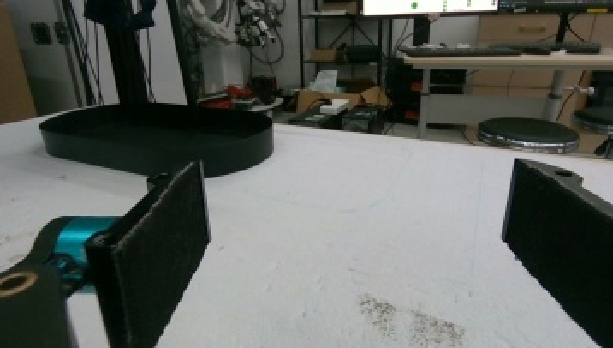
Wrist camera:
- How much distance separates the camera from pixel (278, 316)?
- Close to 18.7 cm.
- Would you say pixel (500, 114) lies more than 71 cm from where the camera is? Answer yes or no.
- Yes.
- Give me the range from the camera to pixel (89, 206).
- That's 30.6 cm.
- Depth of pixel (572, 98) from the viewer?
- 210.1 cm.
